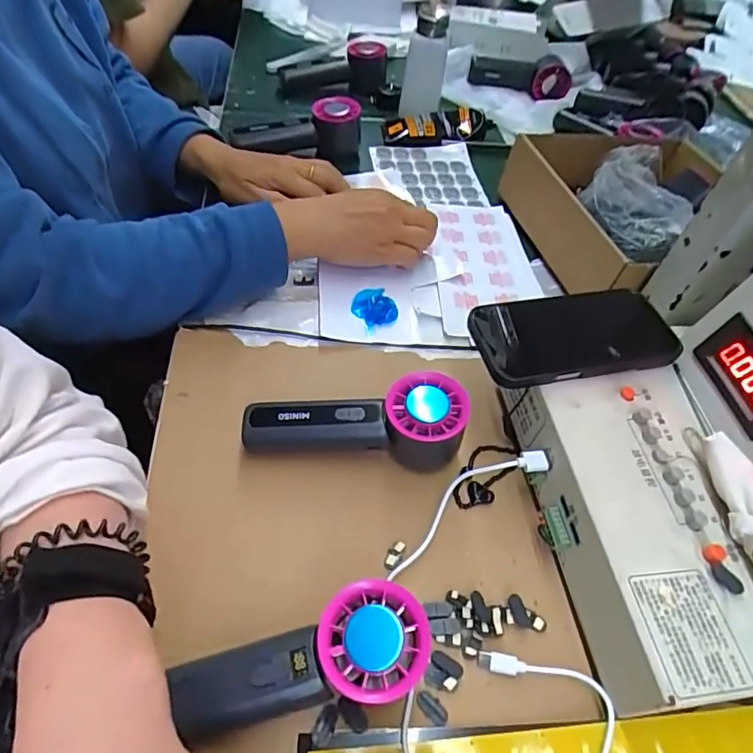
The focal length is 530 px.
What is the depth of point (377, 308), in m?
0.467
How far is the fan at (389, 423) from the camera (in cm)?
37.9
